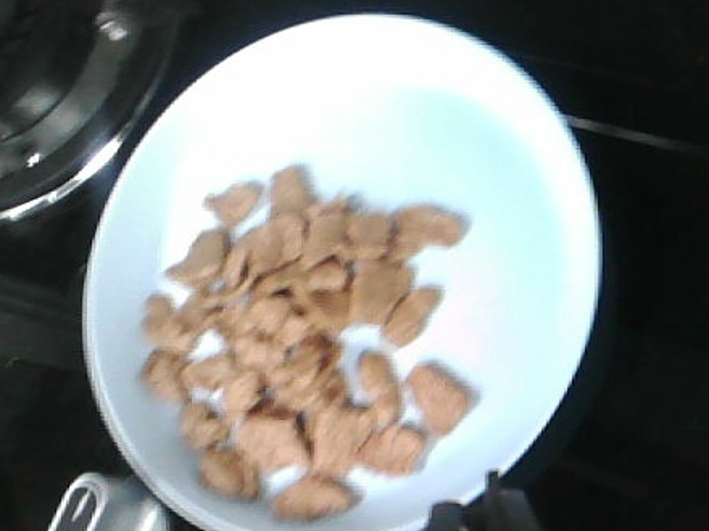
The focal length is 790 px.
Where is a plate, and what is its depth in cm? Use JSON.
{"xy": [402, 111], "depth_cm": 28.4}
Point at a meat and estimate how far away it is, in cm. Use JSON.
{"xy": [442, 398], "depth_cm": 25.8}
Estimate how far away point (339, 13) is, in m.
0.313
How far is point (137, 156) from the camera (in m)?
0.295
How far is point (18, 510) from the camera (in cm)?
30.9
